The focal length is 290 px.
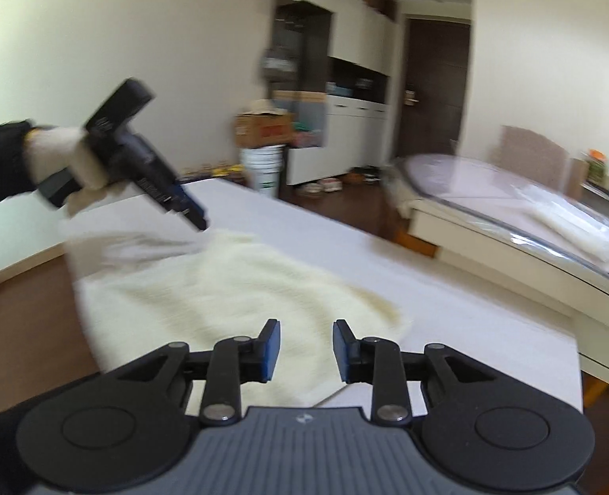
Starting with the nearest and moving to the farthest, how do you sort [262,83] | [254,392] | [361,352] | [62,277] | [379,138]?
1. [361,352]
2. [254,392]
3. [62,277]
4. [262,83]
5. [379,138]

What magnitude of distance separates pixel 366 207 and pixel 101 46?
2356 millimetres

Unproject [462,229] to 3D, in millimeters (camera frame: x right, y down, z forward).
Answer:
(201, -25, 337)

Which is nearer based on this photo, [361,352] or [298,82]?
[361,352]

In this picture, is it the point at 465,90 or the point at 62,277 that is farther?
the point at 465,90

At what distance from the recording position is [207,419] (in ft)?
0.171

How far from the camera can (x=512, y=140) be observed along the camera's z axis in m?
1.210

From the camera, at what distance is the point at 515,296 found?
0.324 meters

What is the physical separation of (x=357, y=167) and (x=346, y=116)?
2.094 ft

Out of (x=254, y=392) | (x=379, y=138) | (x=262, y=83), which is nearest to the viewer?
(x=254, y=392)

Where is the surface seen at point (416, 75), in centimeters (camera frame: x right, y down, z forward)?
(129.8, -202.7, 285.3)

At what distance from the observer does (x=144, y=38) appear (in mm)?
1326

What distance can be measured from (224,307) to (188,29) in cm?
213.1

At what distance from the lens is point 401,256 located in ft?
1.323

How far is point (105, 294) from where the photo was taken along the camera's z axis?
0.905 feet

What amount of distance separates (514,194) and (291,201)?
1981 millimetres

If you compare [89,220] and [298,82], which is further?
[298,82]

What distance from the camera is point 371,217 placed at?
2.259 meters

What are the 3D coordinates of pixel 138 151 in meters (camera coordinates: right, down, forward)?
(-0.169, -0.099, 0.254)

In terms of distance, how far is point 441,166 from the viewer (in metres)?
0.590

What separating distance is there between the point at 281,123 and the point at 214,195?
5.854 feet

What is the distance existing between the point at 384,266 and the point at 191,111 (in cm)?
197.7

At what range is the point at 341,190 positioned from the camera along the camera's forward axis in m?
2.777
